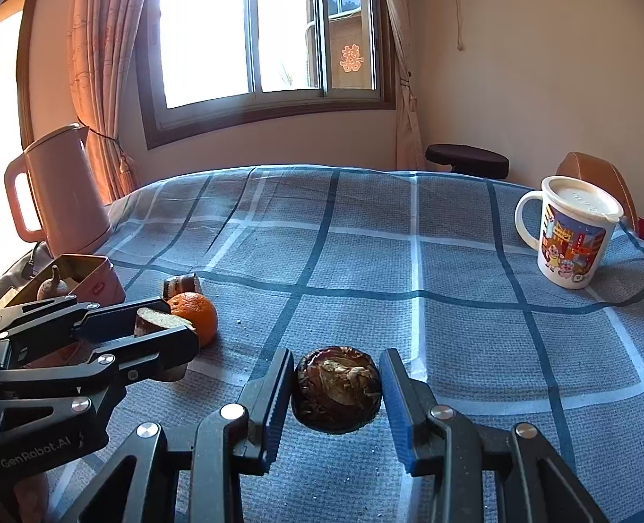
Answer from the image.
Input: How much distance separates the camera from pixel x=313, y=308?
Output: Around 9.3 inches
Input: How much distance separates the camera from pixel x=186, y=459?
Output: Around 2.4 inches
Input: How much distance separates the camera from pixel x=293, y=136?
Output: Around 60.4 inches
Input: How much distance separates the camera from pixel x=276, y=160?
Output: Around 59.5 inches
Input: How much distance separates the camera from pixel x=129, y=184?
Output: Around 35.3 inches
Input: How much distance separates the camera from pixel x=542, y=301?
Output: Around 8.4 inches
